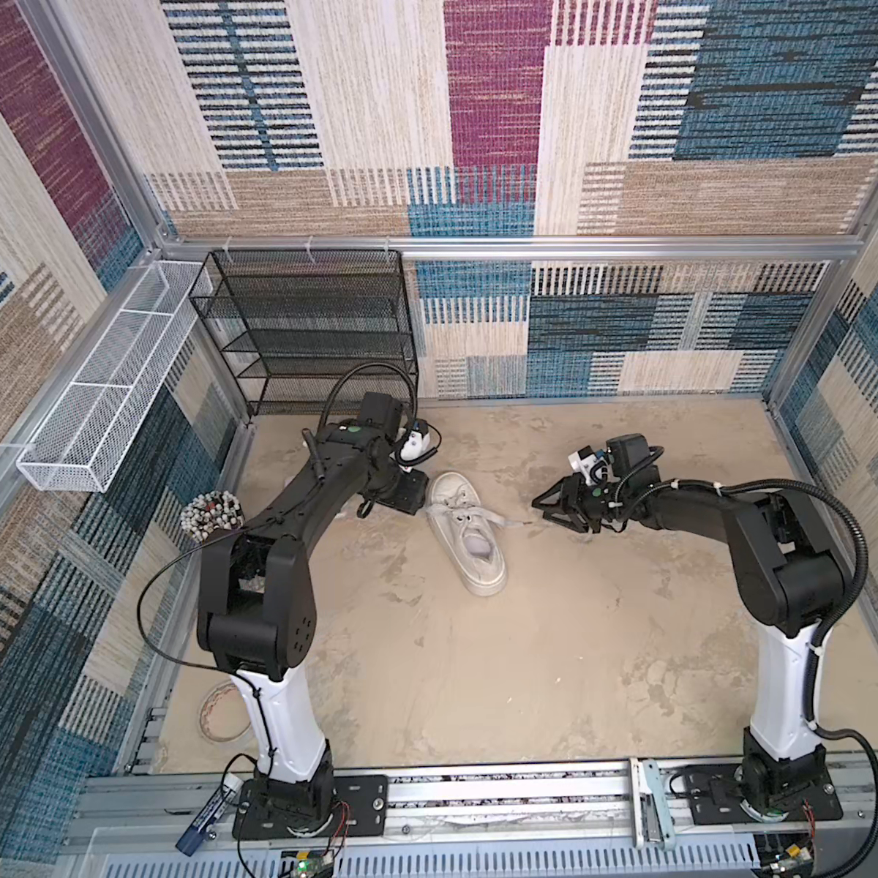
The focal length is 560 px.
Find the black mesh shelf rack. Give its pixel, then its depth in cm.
(302, 333), 111.9 cm
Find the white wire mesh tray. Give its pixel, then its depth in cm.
(102, 409), 75.0 cm
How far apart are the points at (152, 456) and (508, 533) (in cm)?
62.6
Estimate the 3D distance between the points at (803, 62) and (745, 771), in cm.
94.5
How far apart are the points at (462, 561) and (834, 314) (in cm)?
83.9
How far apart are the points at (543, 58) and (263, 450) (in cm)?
86.6
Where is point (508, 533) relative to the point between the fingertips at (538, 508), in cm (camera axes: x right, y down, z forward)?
-5.0, 4.8, 3.9
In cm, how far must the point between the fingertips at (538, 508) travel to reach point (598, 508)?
12.6
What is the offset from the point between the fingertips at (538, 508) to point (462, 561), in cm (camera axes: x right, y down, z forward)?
-13.1, 8.3, -5.6
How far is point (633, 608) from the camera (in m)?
0.93
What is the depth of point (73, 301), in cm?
76.9
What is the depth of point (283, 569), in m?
0.50
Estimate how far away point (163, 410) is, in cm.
97.5
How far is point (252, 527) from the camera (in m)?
0.53
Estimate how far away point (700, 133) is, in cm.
83.7
